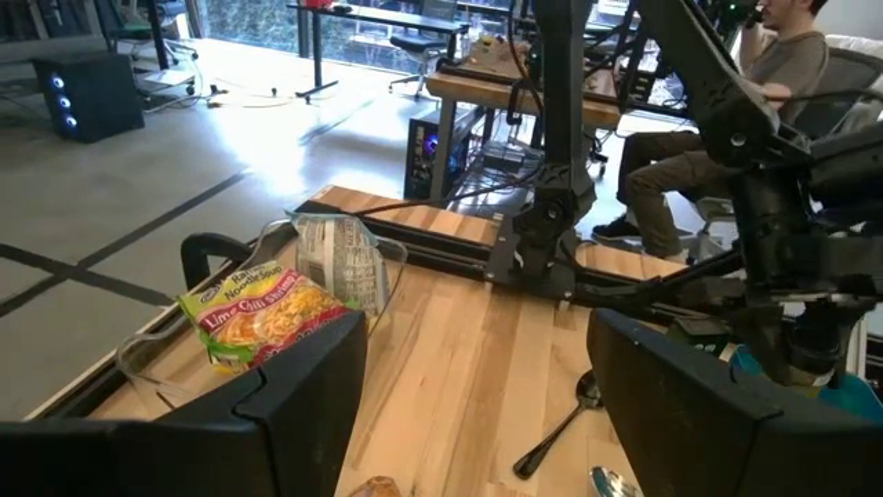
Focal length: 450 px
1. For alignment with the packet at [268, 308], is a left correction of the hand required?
Yes
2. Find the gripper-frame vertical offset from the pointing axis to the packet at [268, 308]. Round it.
Down 5 inches
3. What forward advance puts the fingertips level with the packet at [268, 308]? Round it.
11 inches
